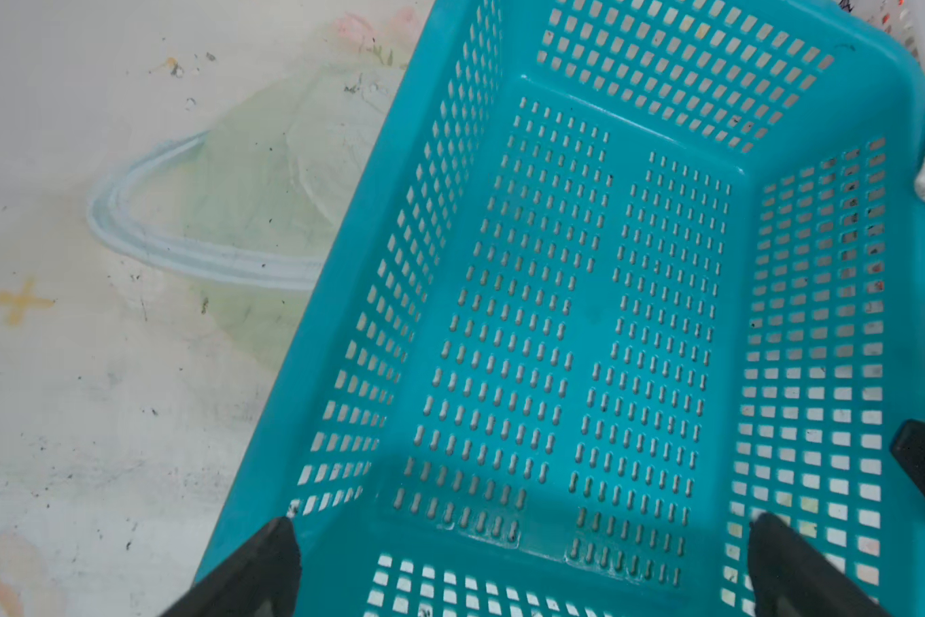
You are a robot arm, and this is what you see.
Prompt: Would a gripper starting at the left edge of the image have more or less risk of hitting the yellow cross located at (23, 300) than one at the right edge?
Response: More

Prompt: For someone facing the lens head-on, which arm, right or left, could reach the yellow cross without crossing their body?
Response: Right

